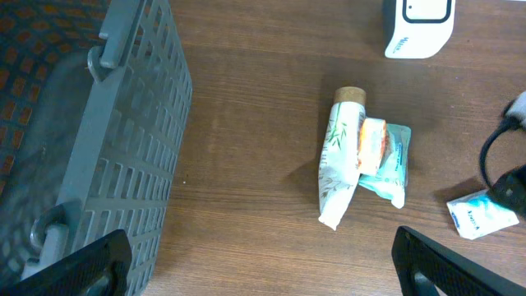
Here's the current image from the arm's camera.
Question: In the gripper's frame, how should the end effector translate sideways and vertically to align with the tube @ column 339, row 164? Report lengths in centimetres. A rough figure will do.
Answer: 11 to the right, then 11 down

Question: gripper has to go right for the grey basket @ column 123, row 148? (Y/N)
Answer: N

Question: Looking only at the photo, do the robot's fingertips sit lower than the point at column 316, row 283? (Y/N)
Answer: N

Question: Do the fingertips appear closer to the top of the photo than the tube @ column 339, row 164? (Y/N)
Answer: N

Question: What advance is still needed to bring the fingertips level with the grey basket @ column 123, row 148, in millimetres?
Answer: 129

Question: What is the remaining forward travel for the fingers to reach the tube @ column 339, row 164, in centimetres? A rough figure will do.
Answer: 26

